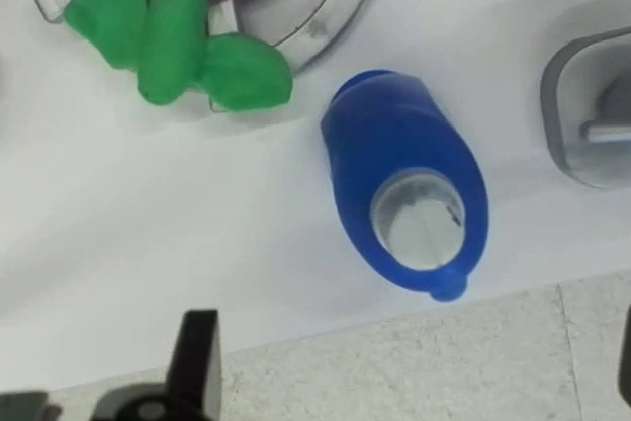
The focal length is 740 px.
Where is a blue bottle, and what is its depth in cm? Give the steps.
Position in the image: (406, 171)
Opposite edges: (343, 227), (467, 148)
Size in the image = √((467 − 343)² + (227 − 148)²) = 147 px
Actual size ≈ 4.1 cm
Distance = focal length × actual size / size in the image = 740 × 4.1 / 147 = 20.6 cm
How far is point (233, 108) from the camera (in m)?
0.273
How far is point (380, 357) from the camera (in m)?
0.771
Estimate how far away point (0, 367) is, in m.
0.348
